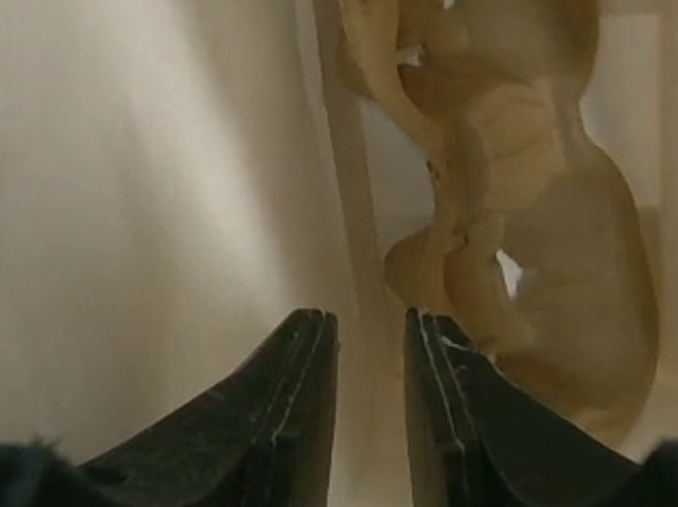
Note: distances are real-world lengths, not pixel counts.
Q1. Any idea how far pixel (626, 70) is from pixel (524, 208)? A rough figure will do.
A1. Estimated: 3cm.

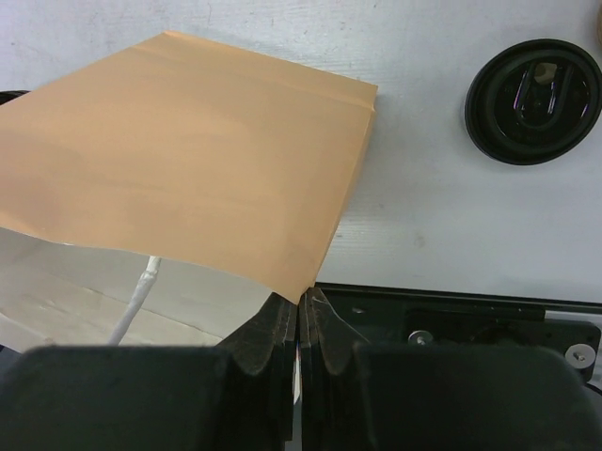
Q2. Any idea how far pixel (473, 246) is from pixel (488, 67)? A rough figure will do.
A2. Estimated: 19cm.

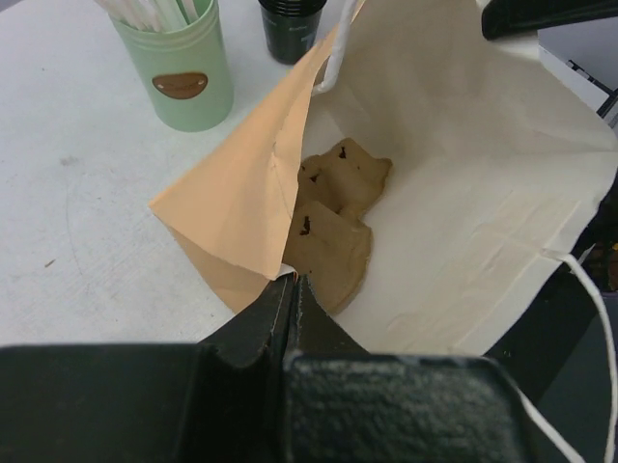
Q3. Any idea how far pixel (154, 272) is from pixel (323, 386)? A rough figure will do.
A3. Estimated: 43cm.

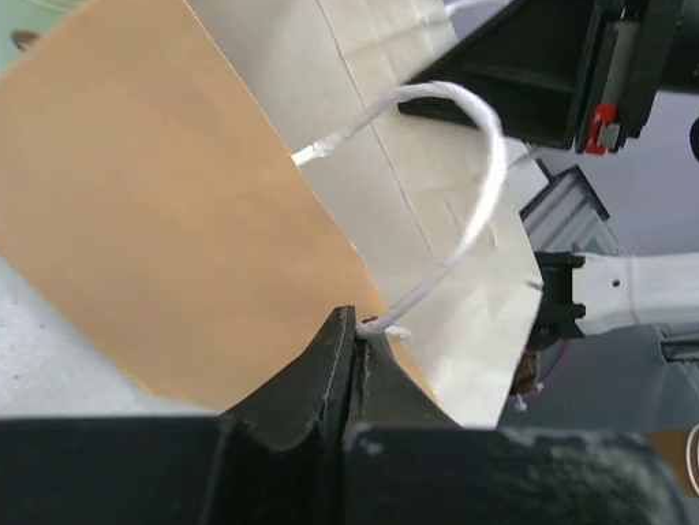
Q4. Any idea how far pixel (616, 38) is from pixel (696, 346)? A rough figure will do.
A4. Estimated: 70cm.

